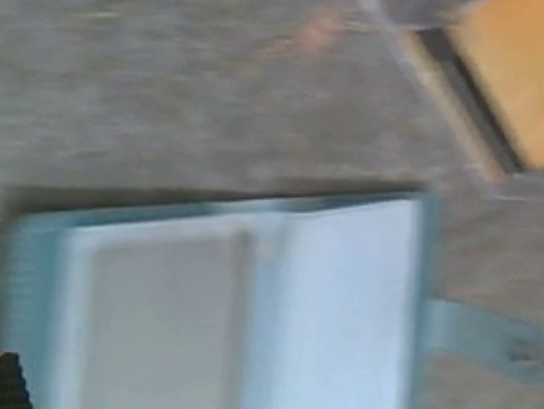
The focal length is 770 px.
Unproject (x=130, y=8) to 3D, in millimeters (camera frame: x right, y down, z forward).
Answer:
(-37, -51, 202)

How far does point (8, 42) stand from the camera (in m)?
0.185

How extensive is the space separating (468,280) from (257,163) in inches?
4.99

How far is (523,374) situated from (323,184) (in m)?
0.097

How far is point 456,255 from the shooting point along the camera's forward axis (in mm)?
311

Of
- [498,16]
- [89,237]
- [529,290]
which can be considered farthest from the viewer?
[529,290]

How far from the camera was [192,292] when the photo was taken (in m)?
0.220

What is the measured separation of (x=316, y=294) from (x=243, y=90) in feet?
0.229

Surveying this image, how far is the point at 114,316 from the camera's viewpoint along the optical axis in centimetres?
20.6

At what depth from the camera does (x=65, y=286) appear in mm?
197

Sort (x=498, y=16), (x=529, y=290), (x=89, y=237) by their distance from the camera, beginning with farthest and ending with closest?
(x=529, y=290) > (x=498, y=16) > (x=89, y=237)

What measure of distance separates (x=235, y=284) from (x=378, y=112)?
0.082 metres

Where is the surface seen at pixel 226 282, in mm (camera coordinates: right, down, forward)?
(-12, 22, 227)

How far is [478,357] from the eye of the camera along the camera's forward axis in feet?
0.917

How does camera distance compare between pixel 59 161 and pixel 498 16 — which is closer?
pixel 59 161

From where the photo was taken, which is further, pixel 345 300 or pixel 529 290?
pixel 529 290

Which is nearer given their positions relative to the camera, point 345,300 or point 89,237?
point 89,237

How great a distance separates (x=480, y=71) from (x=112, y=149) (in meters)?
0.138

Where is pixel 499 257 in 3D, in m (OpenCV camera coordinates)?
(0.100, 0.023, 0.332)

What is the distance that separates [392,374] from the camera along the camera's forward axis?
0.284 m

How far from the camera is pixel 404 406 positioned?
29.2cm

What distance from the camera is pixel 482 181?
0.314 m

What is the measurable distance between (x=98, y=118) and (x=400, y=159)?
0.119m
